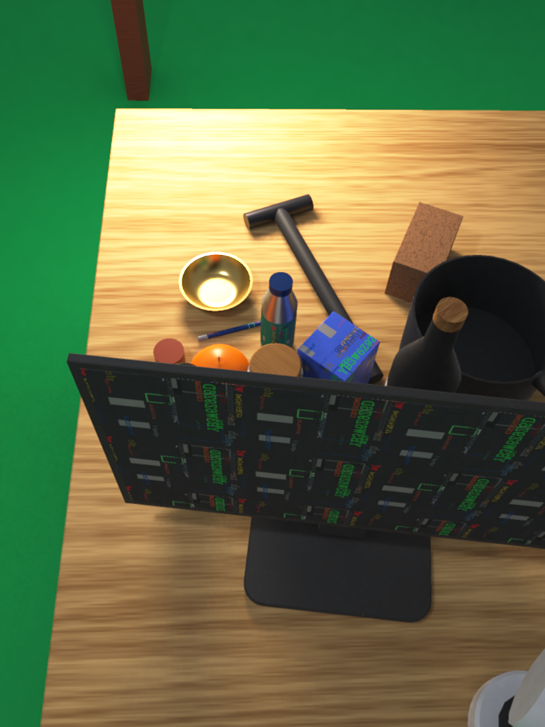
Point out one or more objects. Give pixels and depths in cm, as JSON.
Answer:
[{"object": "box", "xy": [422, 249], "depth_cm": 102.3}, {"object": "hammer", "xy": [303, 254], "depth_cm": 107.7}]

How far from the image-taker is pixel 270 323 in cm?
93.7

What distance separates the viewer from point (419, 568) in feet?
2.801

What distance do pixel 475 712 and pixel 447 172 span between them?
829 mm

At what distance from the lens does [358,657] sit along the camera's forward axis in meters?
0.810

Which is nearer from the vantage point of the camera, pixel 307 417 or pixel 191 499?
pixel 307 417

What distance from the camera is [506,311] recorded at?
1035 millimetres

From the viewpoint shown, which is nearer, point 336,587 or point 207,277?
point 336,587

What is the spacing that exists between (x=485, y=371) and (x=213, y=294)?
40.4 cm

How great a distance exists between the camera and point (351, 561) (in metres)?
0.855

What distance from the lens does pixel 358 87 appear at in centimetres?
272.6

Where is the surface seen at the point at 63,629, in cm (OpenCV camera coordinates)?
(-23.7, 30.2, 81.6)

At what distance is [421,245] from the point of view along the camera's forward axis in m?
1.027

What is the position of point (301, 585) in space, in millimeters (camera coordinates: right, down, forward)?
(34, 259, 839)

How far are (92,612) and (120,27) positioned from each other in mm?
2126

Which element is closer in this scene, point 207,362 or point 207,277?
point 207,362

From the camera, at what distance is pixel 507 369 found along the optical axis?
1.008 m

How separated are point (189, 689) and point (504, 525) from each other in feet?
1.262
